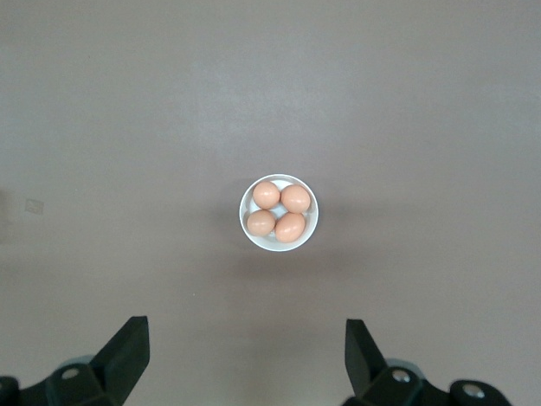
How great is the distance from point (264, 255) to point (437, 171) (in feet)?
1.042

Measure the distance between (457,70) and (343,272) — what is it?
371mm

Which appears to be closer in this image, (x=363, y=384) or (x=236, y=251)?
(x=363, y=384)

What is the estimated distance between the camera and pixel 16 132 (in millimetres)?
539

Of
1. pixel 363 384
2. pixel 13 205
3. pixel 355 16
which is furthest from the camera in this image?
pixel 13 205

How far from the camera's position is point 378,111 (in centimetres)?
53.0

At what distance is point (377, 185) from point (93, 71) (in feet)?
1.605

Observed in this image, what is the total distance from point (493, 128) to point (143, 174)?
573 millimetres

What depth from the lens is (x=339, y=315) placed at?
0.585 meters

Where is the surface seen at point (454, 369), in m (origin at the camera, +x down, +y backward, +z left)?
(0.302, -0.600, -0.335)

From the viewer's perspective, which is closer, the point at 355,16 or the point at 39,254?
the point at 355,16

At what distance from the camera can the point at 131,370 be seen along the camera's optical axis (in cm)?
13.1

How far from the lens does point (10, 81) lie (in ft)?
1.729

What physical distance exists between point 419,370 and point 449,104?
46.6 cm

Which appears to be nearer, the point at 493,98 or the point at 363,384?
the point at 363,384

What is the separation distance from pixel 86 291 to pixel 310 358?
0.413m

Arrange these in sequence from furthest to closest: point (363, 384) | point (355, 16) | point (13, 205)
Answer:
point (13, 205), point (355, 16), point (363, 384)

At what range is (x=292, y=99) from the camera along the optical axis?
0.528 m

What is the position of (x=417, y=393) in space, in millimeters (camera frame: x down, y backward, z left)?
(56, -97, -43)

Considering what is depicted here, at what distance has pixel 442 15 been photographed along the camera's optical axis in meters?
0.507

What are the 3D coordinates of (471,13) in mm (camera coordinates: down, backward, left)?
(-290, -506, -307)

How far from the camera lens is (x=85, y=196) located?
0.555m

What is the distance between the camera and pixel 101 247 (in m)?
0.568
